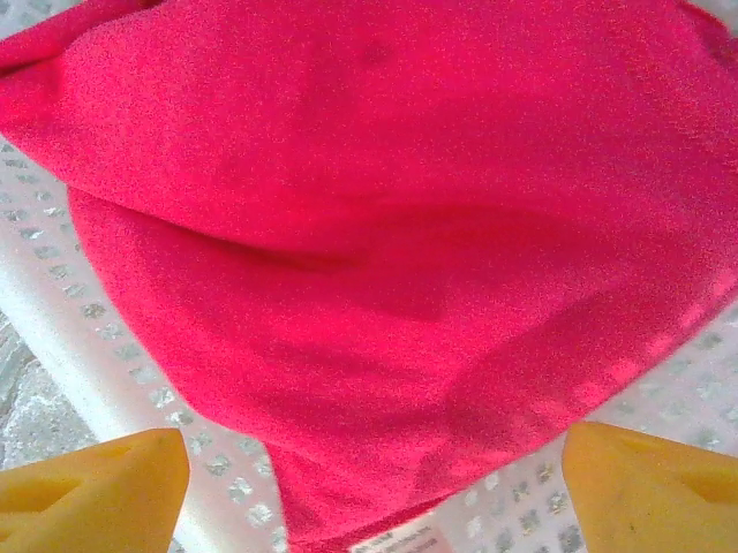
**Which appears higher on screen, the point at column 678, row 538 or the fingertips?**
the fingertips

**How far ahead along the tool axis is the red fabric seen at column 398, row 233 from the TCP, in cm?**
5.8

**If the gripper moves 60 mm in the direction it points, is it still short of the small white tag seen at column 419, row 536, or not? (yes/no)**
no

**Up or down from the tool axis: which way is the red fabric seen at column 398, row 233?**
up

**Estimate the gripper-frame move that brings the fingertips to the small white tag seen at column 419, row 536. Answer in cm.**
1.6 to the right; 7.3 down; 3.1 forward

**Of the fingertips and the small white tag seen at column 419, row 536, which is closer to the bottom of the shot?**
the small white tag seen at column 419, row 536

